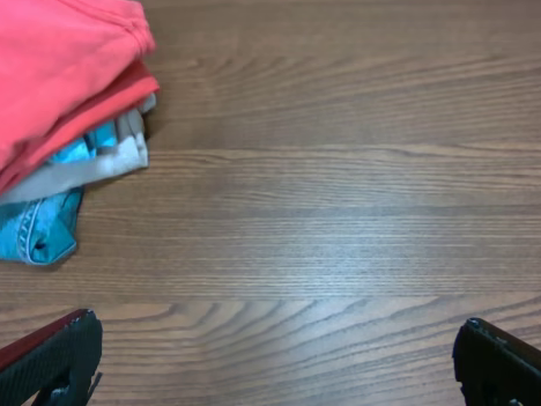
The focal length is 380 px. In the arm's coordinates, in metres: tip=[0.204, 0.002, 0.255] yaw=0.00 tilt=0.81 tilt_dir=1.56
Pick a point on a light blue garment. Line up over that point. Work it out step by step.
Light blue garment: pixel (21, 231)
Spot straight below the gripper: (273, 336)
Offset right in the image ≈ -0.227 m
Offset up in the image ≈ 0.084 m
Image right, in the arm's axes = (cos(yaw), sin(yaw)) = (cos(0.00), sin(0.00)) = (1.000, 0.000)
Image up, in the arm's axes = (-sin(yaw), cos(yaw)) = (0.000, 1.000)
Move = offset right × image right + offset up × image up = -0.227 × (1.000, 0.000) + 0.084 × (0.000, 1.000) = (-0.227, 0.084) m
Goal = tip + move = (0.204, 0.002) + (-0.227, 0.084) = (-0.023, 0.086) m
Length of the move = √((-0.227)² + 0.084²) = 0.242 m
Lined up already (within 0.02 m)? 0.242 ≥ 0.02, so no
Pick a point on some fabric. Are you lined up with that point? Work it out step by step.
Fabric: pixel (29, 71)
Spot straight below the gripper: (273, 336)
Offset right in the image ≈ -0.186 m
Offset up in the image ≈ 0.181 m
Image right, in the arm's axes = (cos(yaw), sin(yaw)) = (cos(0.00), sin(0.00)) = (1.000, 0.000)
Image up, in the arm's axes = (-sin(yaw), cos(yaw)) = (0.000, 1.000)
Move = offset right × image right + offset up × image up = -0.186 × (1.000, 0.000) + 0.181 × (0.000, 1.000) = (-0.186, 0.181) m
Goal = tip + move = (0.204, 0.002) + (-0.186, 0.181) = (0.018, 0.183) m
Length of the move = √((-0.186)² + 0.181²) = 0.260 m
Lined up (within 0.02 m)? 0.260 ≥ 0.02, so no
